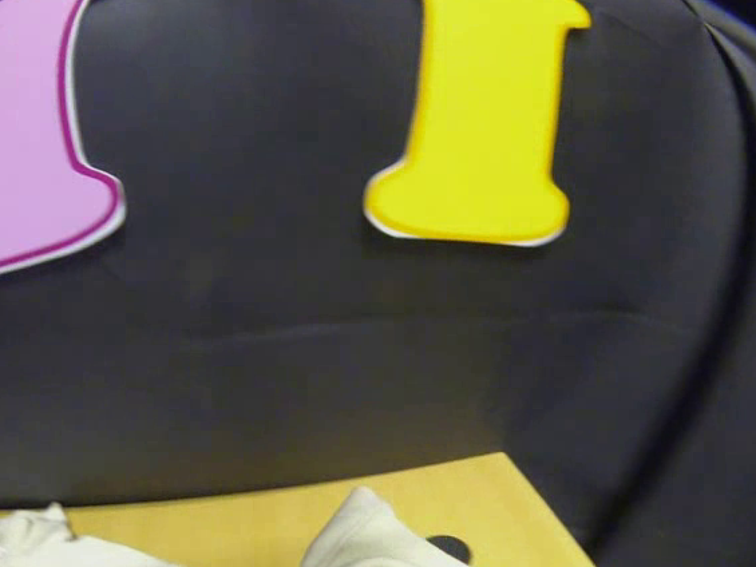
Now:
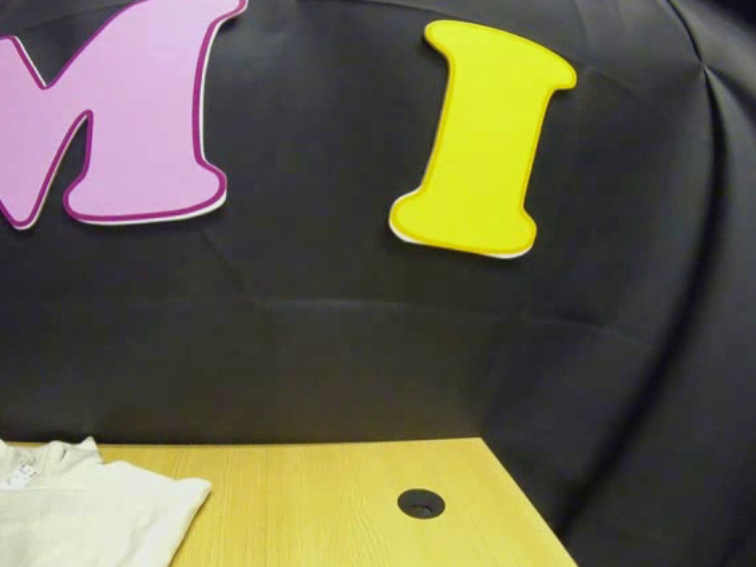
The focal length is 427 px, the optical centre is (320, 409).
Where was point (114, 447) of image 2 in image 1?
[85, 511]
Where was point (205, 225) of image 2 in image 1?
[104, 254]
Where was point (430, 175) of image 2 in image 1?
[415, 144]
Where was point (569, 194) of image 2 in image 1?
[599, 158]
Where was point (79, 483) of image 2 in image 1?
[49, 564]
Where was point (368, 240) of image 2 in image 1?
[342, 239]
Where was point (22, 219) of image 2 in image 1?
out of view
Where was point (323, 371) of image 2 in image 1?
[304, 410]
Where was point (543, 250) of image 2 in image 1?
[575, 230]
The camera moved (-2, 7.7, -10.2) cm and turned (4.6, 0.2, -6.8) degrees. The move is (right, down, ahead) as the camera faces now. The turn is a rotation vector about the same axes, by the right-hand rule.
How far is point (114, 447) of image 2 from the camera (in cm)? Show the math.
Match in image 1: (85, 511)
Lens distortion: too large to triangulate
Estimated depth ≈ 53.4 cm
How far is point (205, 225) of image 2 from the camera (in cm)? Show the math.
Match in image 1: (104, 254)
Lens distortion: too large to triangulate
Estimated depth ≈ 34.5 cm
